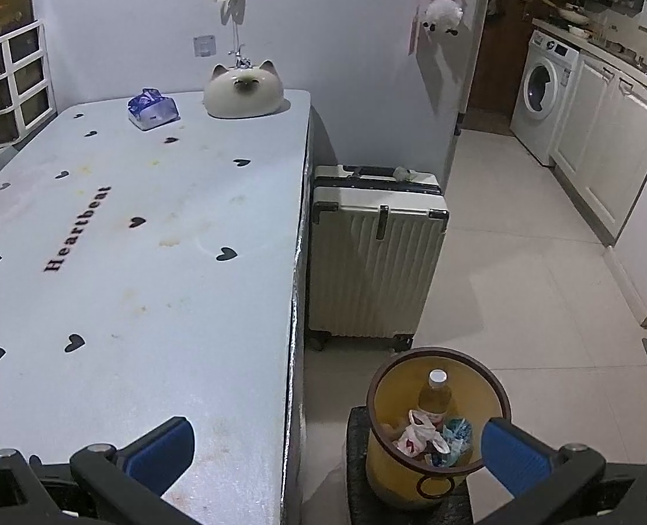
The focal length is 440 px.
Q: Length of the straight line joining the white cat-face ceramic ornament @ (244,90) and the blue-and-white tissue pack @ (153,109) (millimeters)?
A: ~202 mm
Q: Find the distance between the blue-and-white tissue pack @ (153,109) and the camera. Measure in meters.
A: Roughly 0.863 m from the viewpoint.
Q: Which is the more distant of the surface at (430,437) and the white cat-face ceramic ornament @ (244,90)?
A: the white cat-face ceramic ornament @ (244,90)
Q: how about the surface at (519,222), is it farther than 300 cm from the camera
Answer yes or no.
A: No.
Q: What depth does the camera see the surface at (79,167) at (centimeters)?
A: 75.7 cm or so.
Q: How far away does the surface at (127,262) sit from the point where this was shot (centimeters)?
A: Its depth is about 54.1 cm.
